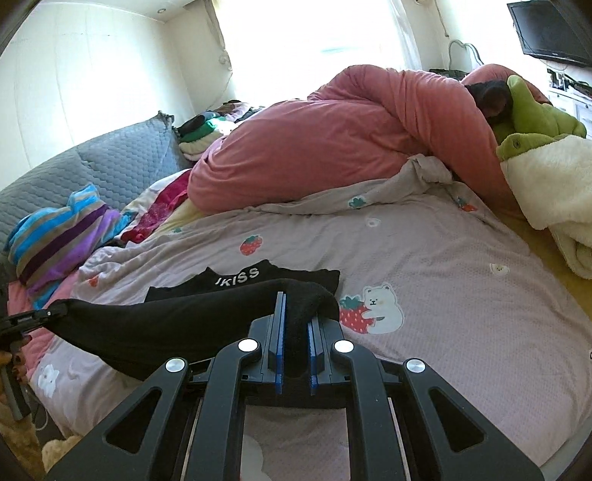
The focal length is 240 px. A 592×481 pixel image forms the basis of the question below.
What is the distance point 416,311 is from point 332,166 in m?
0.372

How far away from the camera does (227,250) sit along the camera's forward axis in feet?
1.802

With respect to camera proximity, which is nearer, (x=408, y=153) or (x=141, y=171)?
(x=408, y=153)

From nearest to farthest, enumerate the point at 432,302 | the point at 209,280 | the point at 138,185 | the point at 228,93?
the point at 432,302
the point at 209,280
the point at 138,185
the point at 228,93

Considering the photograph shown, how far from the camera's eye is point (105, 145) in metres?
1.035

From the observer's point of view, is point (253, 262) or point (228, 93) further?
point (228, 93)

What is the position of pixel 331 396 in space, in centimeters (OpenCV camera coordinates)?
(1.2, 5.1, 6.3)

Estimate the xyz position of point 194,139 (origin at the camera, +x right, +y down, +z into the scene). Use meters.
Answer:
(-0.897, -0.895, 1.799)

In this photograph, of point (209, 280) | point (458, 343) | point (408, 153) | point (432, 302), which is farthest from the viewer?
point (408, 153)

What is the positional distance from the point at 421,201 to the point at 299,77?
252.2 centimetres

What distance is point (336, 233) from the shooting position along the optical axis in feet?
1.549

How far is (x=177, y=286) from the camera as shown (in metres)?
0.463

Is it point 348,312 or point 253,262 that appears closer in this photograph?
point 348,312

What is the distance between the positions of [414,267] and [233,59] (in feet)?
9.716

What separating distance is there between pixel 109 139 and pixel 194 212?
105.7 cm

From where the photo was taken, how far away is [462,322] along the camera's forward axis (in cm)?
22.6

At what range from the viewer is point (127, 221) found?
87.4 cm

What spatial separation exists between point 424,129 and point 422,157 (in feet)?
0.212

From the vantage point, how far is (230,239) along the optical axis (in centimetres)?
58.8

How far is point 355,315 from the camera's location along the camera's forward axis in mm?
301

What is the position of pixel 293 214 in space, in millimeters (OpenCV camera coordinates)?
(-7, -65, 585)

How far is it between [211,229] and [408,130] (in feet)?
1.843

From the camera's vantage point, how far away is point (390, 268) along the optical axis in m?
0.350
